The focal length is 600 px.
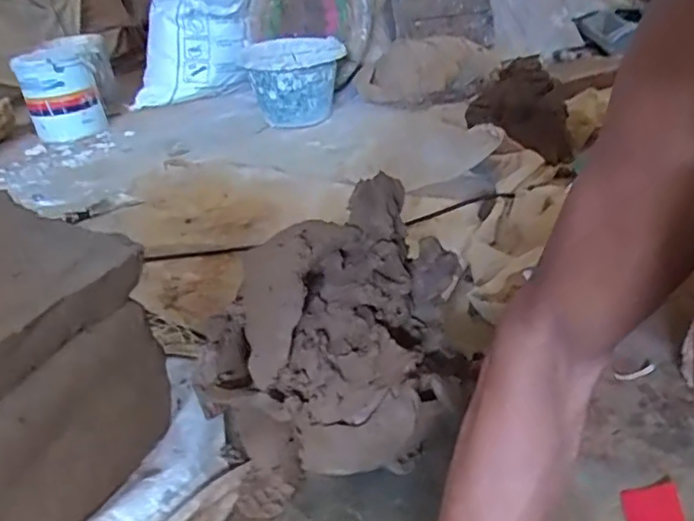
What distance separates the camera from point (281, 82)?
1289 mm

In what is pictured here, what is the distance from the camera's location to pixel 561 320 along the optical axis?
366 mm

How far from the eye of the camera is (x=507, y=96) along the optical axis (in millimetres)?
1056

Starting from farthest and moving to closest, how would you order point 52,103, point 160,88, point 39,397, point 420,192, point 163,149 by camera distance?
point 160,88 → point 52,103 → point 163,149 → point 420,192 → point 39,397

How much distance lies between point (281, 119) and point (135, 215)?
45.3 cm

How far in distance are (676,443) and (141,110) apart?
1.498m

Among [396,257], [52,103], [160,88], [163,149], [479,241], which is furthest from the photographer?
[160,88]

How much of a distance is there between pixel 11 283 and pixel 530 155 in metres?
0.817

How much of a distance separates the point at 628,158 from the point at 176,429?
49.0cm

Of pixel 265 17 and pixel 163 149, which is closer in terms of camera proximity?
pixel 163 149

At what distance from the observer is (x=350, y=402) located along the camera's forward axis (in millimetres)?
520

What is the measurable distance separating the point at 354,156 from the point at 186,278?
1.593 feet

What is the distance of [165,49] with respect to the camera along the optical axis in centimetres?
156.3

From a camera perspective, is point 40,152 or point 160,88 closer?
point 40,152

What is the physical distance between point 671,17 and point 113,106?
159.3 cm

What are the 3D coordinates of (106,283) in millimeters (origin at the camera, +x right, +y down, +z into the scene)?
(-198, 19, 492)

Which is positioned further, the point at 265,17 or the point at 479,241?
the point at 265,17

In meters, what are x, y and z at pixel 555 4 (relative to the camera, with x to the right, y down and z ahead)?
(0.615, -0.756, 1.765)

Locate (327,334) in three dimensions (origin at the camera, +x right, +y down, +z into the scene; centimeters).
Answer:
(-1.8, 6.9, 55.5)

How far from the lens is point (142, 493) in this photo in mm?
538

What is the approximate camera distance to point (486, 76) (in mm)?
1464

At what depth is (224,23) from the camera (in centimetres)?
153.8

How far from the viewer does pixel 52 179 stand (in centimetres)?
128.6
